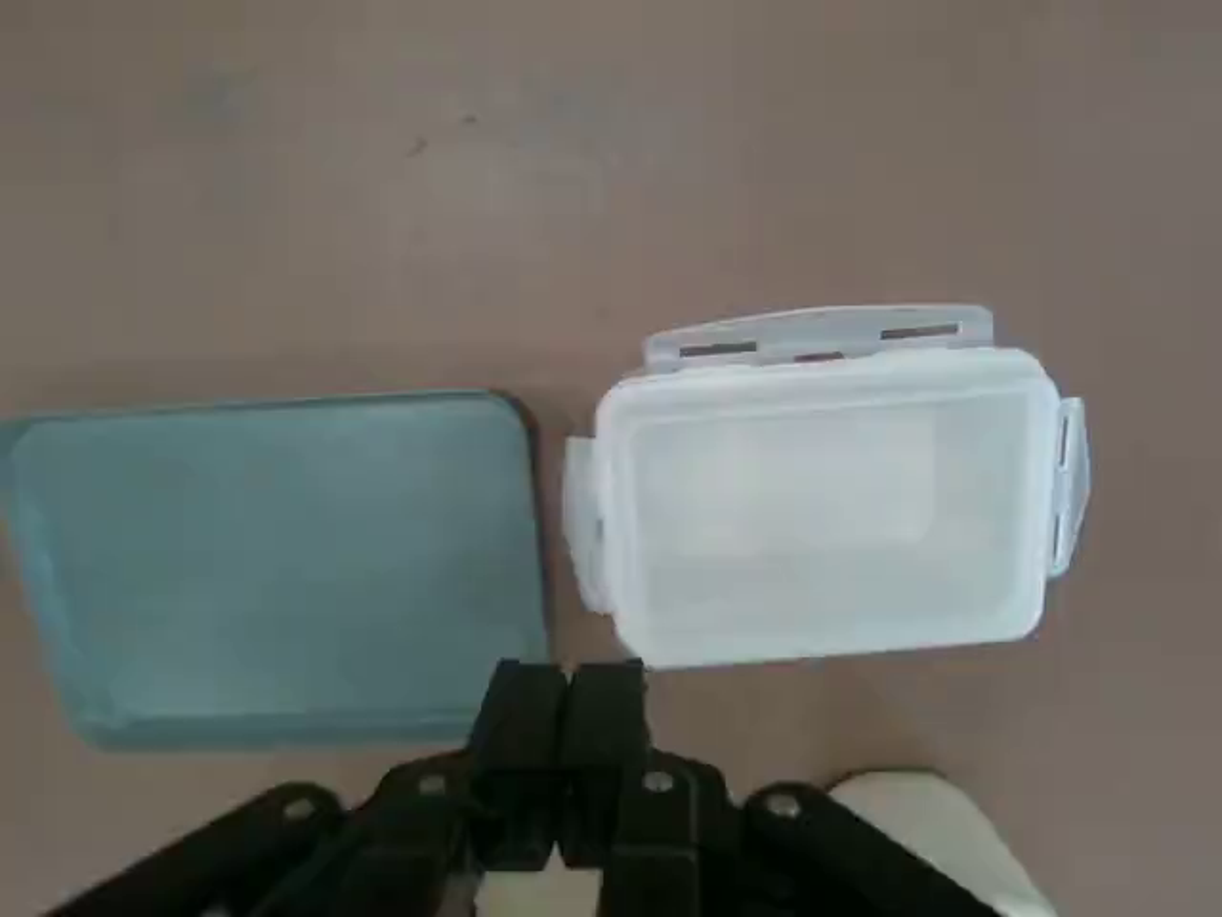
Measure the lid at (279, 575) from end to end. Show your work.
Real span ~ 35.8 cm
Edges: (24, 590), (539, 561)
Span in the image = sqrt((539 - 24)**2 + (590 - 561)**2) = 516 px
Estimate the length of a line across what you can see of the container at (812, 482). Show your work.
Real span ~ 27.0 cm
Edges: (565, 501), (1087, 463)
Span in the image = sqrt((1087 - 565)**2 + (501 - 463)**2) = 523 px
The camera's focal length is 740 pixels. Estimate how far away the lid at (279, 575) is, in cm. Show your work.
Depth = focal length * real span / span in the image = 740 * 35.8 / 516 = 51.3 cm
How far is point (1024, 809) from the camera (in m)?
0.55
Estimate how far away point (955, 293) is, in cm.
45.7
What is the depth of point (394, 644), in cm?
51.4
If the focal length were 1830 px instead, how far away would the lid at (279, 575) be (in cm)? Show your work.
Depth = focal length * real span / span in the image = 1830 * 35.8 / 516 = 127.0 cm
